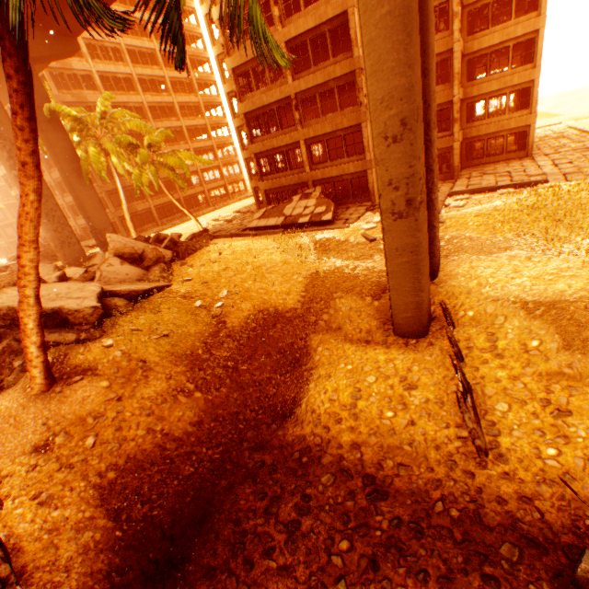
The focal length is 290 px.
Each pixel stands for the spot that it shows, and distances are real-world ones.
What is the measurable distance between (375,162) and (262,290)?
673cm

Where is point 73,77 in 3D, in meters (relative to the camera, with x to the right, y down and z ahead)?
(-23.47, -22.99, 31.23)

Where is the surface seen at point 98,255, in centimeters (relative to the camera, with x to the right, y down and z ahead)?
(-1430, -285, 2144)

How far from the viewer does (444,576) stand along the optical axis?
476cm

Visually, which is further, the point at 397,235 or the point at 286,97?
the point at 286,97

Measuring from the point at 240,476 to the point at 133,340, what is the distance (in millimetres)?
5338

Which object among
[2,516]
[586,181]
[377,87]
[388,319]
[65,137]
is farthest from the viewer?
[65,137]

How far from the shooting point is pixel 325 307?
12125 mm

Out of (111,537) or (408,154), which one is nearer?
(111,537)

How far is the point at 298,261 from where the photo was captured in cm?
1440

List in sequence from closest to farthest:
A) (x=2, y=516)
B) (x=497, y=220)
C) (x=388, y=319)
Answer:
(x=2, y=516) → (x=388, y=319) → (x=497, y=220)

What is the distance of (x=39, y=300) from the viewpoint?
6.46 m

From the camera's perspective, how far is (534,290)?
31.4ft

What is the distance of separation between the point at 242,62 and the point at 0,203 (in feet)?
173

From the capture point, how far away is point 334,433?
25.6ft

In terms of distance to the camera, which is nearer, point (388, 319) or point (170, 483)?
point (170, 483)

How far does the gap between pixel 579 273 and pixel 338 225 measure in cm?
1262

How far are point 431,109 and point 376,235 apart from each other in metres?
7.60

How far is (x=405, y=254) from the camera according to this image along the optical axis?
902 cm

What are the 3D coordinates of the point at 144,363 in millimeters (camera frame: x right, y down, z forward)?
(-4515, 2098, 8891)

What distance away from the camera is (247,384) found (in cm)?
959

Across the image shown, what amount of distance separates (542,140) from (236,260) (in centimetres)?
3567

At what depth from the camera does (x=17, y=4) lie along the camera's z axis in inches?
71.9
